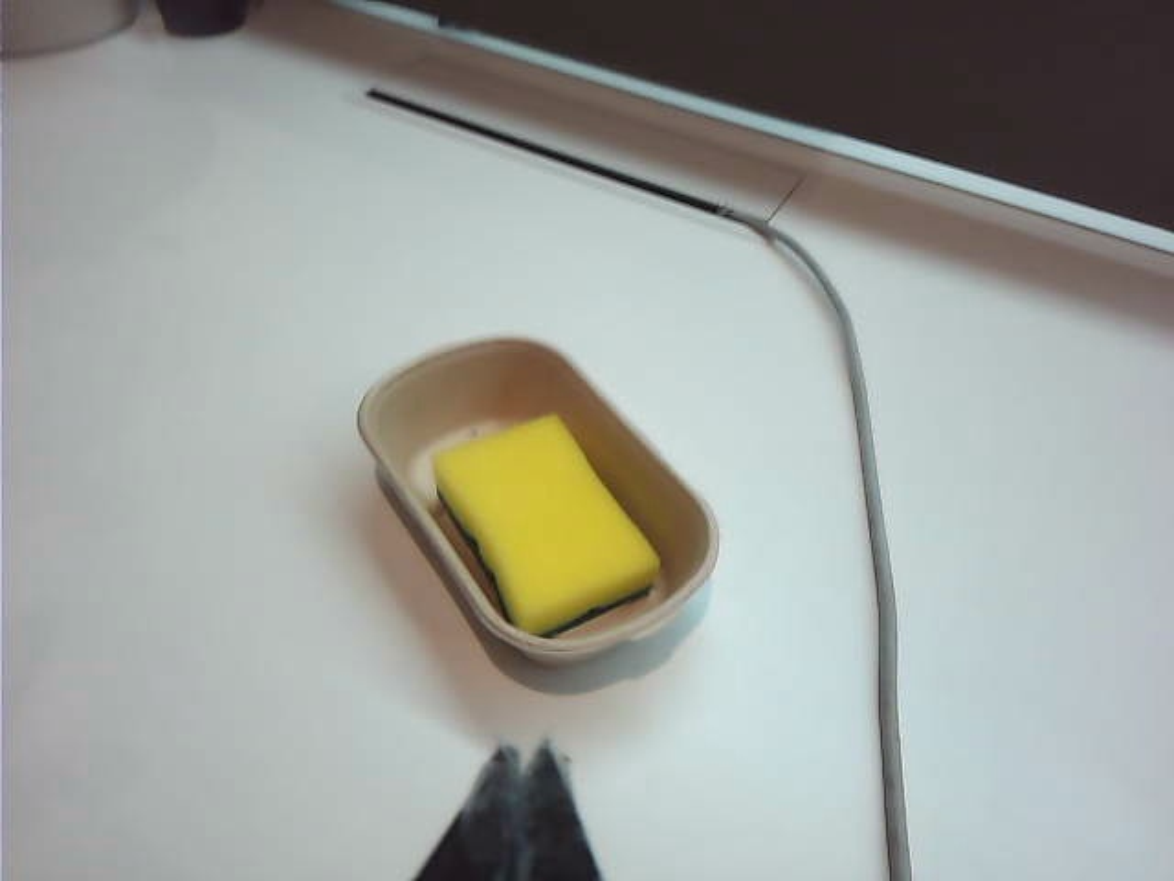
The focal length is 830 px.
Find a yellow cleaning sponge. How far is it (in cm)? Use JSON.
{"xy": [560, 546], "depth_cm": 37.1}
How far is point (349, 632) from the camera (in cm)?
38.3
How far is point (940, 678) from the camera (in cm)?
36.5
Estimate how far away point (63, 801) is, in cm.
33.0
